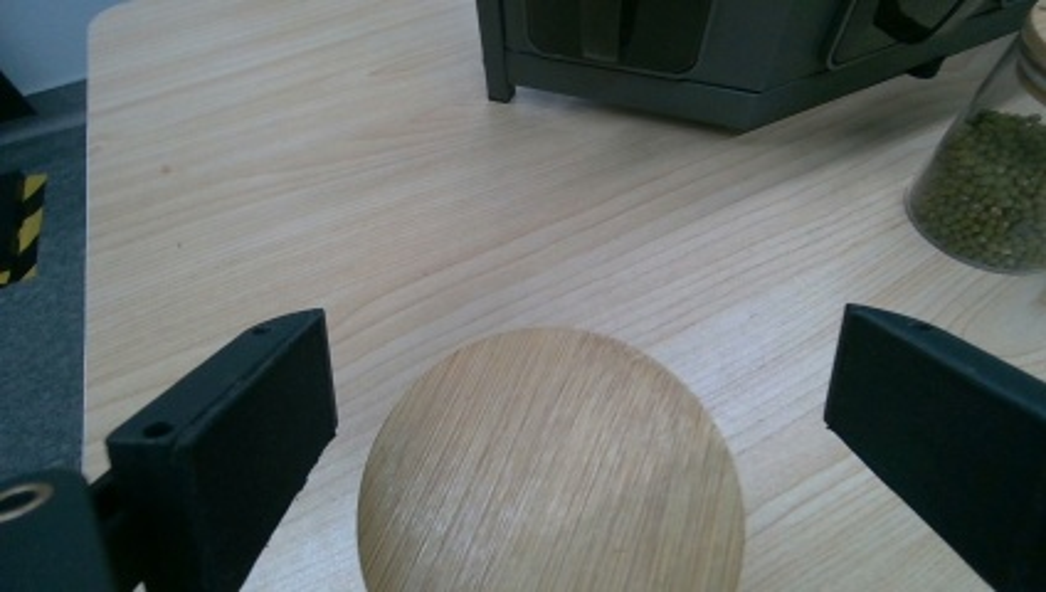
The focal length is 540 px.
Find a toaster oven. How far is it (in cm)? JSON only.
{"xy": [741, 62], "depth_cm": 22.7}
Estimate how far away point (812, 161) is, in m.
0.241
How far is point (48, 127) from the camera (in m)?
1.308
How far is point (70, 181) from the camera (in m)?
1.191
